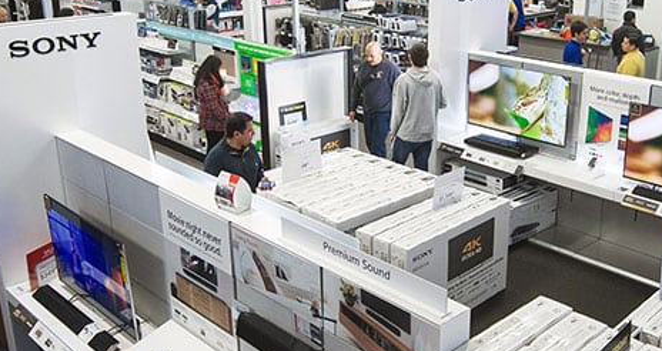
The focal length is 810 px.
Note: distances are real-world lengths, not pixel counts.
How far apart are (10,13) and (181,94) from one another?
569cm

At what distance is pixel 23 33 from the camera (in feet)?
14.2

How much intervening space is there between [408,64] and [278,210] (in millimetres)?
4891

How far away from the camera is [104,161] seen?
3986 millimetres

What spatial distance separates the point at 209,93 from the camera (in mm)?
7011

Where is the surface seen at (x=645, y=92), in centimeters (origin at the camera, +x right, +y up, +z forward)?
(216, 57, 552)

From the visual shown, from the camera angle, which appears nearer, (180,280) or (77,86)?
(180,280)

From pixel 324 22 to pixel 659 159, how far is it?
15.2 ft

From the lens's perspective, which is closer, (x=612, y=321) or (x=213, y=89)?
(x=612, y=321)

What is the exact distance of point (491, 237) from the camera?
515 centimetres

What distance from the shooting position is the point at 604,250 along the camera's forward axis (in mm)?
6368

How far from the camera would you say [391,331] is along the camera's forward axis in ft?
8.49

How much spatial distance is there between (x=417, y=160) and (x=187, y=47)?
3.60 metres

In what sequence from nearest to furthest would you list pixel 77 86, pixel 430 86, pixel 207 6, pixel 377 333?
pixel 377 333 < pixel 77 86 < pixel 430 86 < pixel 207 6

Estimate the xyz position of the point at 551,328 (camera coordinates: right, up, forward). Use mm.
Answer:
(741, -516, 2678)

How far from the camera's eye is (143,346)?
365cm

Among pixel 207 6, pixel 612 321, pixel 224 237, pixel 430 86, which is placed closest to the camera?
pixel 224 237

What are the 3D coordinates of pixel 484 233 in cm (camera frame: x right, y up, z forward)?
(96, -36, 504)

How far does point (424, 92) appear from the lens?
251 inches

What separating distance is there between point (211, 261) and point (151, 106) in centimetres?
627

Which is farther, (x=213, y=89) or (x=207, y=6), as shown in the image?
(x=207, y=6)

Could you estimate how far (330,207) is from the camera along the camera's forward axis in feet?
15.3

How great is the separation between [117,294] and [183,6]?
6.38 metres
